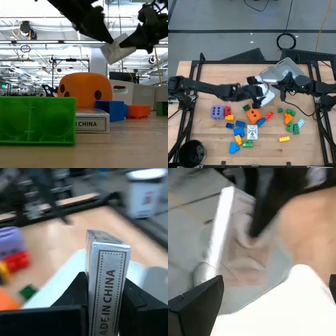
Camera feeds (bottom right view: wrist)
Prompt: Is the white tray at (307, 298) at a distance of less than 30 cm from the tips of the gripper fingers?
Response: yes

